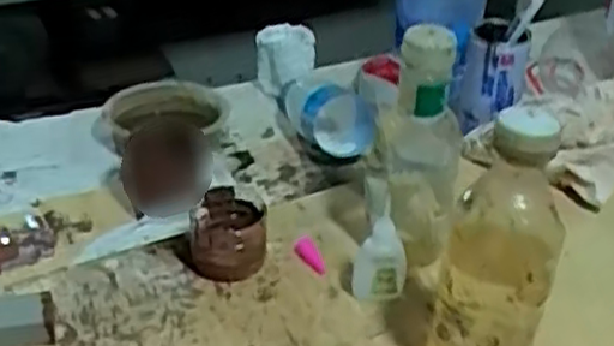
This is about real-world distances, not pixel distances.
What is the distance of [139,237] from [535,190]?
364mm

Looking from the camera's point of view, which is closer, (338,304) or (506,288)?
(506,288)

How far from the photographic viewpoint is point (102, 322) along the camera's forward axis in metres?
0.670

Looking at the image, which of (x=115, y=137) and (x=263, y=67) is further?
(x=263, y=67)

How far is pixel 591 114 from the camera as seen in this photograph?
2.912ft

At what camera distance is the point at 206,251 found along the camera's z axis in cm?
70.1

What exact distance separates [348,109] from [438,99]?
27.1 centimetres

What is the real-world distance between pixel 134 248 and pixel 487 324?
0.318 m

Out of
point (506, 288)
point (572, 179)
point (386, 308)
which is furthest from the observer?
point (572, 179)

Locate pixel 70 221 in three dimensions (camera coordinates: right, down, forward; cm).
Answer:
(-21.5, 4.4, 79.8)

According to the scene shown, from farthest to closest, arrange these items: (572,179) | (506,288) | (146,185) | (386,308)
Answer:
(146,185) > (572,179) > (386,308) > (506,288)

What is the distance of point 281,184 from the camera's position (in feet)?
2.828

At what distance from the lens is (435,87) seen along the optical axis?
0.651 metres

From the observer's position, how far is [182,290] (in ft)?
2.305

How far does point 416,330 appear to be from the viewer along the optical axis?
680 mm

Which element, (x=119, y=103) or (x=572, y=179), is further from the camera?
(x=119, y=103)

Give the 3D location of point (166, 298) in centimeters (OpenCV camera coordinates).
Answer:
(-11.1, 9.9, 69.3)

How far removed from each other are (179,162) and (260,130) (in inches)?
3.68

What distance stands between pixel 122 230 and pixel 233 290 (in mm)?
118

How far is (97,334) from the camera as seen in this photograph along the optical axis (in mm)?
660

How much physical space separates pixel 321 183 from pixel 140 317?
0.269 meters

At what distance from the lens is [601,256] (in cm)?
78.1

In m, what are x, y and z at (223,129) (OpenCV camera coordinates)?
(-0.086, -0.045, 0.910)
